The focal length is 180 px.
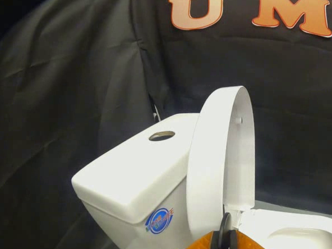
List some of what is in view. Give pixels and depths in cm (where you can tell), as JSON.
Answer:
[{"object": "round blue sticker", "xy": [159, 220], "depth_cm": 22.4}, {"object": "toilet lid", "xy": [219, 158]}]

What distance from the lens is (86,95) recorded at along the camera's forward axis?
954 mm

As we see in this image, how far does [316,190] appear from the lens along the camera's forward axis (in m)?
0.85

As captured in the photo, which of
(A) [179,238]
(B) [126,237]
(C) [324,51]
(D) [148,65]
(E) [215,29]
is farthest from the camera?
(D) [148,65]

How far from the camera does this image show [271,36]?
2.344ft

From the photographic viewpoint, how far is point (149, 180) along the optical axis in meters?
0.22

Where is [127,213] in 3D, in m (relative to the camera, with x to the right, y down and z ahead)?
(-0.052, 0.113, 0.184)

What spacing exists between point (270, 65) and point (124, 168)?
89.2cm

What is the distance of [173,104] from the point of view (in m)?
1.27

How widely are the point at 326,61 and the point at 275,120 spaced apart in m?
0.50

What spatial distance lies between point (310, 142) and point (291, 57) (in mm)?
582

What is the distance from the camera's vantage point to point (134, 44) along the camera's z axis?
3.692 ft

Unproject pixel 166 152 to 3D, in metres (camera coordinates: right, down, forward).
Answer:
(0.000, 0.052, 0.295)

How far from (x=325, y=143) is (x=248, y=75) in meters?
0.64

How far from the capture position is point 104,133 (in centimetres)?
107.6

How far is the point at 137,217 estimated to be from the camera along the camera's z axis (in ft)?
0.62

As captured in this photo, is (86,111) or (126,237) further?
(86,111)

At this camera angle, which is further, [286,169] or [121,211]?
[286,169]
